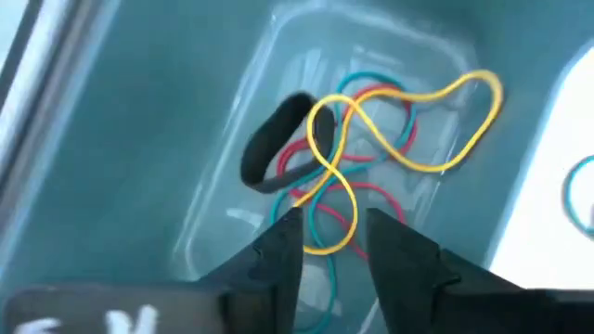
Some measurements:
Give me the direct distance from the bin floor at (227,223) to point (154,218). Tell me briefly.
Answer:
approx 1.4 inches
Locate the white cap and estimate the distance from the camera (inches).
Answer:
I can't tell, because I don't see any white cap.
